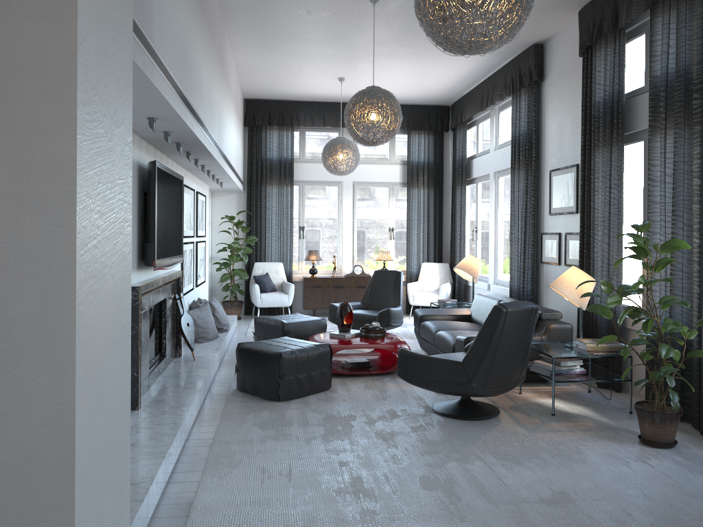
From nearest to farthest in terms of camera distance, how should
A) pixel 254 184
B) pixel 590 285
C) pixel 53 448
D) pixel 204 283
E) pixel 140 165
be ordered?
pixel 53 448 → pixel 140 165 → pixel 590 285 → pixel 204 283 → pixel 254 184

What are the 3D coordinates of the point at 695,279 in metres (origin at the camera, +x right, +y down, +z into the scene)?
(2.24, 0.26, 3.95)

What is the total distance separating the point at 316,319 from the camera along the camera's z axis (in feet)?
20.8

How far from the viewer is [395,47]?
668 centimetres

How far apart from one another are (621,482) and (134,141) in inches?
135

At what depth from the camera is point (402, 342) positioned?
553cm

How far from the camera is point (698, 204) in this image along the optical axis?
3.92 m

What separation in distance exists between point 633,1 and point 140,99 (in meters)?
3.72

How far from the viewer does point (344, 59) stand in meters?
7.14

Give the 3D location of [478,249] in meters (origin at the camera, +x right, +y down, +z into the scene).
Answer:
(1.82, 0.15, 8.69)

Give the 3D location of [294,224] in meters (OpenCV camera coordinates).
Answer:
(-0.88, -0.23, 9.48)

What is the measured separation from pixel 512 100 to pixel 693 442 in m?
4.41

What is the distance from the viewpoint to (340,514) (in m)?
2.68

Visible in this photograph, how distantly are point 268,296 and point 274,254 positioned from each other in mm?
874

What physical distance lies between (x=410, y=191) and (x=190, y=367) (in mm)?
5421

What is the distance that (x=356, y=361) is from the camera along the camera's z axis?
5640 millimetres

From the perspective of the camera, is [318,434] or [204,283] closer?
[318,434]

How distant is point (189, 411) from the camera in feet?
12.3

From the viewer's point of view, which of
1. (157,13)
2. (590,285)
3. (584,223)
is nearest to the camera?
(157,13)

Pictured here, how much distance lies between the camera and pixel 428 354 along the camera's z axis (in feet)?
20.1

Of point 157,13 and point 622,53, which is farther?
point 622,53

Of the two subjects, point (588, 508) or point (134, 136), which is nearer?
point (588, 508)

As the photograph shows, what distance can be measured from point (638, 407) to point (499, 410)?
96 cm
